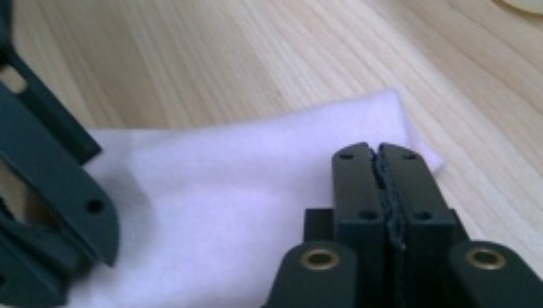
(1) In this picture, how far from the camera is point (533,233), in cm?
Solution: 12.1 cm
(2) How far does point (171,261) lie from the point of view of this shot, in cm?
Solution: 9.4 cm
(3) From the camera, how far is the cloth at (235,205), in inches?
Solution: 3.9 in
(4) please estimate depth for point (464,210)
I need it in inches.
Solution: 4.9 in
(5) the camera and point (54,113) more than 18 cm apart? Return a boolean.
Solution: false
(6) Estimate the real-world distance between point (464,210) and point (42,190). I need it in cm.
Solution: 10.1 cm
